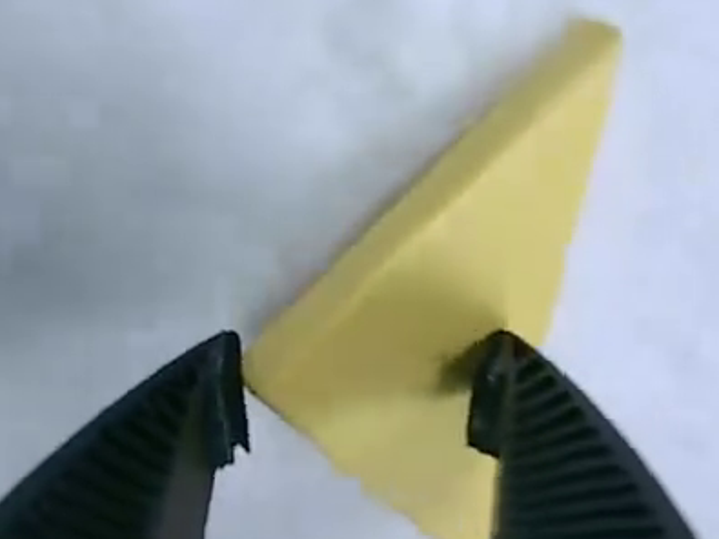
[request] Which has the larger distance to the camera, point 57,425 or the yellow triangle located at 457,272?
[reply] Point 57,425.
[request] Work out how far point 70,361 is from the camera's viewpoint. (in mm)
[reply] 153 millimetres.
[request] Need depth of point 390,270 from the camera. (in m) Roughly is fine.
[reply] 0.13 metres.
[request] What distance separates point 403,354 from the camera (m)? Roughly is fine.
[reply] 0.14 metres.
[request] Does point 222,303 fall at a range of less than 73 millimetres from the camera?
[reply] Nope.
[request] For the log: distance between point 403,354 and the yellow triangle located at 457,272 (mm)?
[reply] 16 millimetres.
